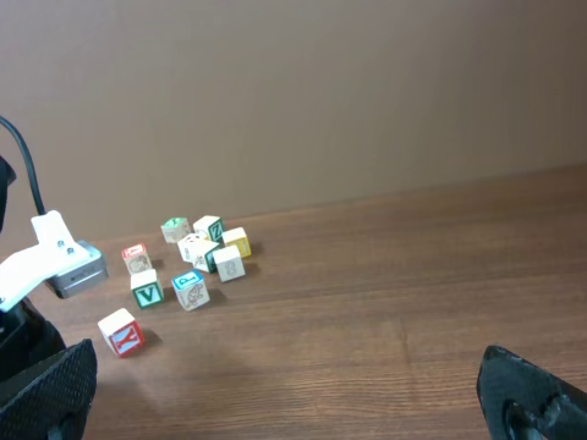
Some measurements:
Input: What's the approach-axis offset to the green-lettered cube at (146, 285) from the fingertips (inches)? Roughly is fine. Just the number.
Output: 12
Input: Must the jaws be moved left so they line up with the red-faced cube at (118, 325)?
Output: yep
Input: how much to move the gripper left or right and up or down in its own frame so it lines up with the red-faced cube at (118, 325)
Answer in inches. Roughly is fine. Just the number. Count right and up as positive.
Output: [-7, -7]
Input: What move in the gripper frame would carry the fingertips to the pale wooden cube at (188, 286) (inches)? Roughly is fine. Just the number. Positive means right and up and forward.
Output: [-4, -7, 11]
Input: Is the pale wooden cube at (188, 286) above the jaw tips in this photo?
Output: yep
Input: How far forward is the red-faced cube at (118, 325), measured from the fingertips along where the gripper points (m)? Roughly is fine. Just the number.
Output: 0.23
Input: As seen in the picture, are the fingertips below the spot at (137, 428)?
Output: nope
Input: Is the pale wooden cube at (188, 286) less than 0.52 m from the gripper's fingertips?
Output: yep
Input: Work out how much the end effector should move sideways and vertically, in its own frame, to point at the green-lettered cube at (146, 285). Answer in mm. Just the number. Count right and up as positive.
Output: [-163, -185]
